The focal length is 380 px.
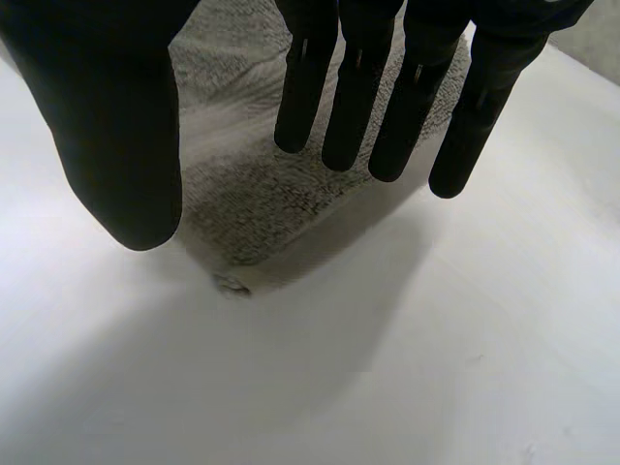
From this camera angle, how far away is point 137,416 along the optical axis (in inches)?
4.28

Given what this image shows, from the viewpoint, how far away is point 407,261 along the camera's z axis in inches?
6.46

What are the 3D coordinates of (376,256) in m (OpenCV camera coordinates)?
(0.029, 0.011, 0.161)

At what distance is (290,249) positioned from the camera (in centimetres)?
14.9

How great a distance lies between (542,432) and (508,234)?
90 mm

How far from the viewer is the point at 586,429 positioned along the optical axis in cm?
15.0

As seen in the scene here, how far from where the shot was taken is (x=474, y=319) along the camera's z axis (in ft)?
0.523

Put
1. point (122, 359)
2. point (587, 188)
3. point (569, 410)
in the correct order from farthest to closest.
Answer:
1. point (587, 188)
2. point (569, 410)
3. point (122, 359)

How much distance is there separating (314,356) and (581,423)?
11.4 centimetres

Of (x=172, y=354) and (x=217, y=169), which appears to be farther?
(x=217, y=169)

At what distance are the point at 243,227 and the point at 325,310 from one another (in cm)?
4.4

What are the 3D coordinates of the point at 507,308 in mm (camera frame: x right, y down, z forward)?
(89, 35, 168)

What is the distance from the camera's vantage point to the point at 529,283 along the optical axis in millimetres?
180

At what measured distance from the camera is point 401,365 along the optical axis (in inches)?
5.48

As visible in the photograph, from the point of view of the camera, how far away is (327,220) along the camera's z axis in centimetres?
16.1

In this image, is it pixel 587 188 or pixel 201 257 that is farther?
pixel 587 188

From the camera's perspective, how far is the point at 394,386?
5.30 inches

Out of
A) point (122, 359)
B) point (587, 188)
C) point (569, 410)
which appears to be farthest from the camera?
point (587, 188)

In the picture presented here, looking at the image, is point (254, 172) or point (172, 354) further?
point (254, 172)

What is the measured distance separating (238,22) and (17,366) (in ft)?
0.546

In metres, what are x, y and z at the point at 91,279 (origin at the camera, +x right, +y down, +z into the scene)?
(-0.070, 0.016, 0.124)

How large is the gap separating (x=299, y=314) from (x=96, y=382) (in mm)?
66

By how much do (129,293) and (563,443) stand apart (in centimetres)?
16.8
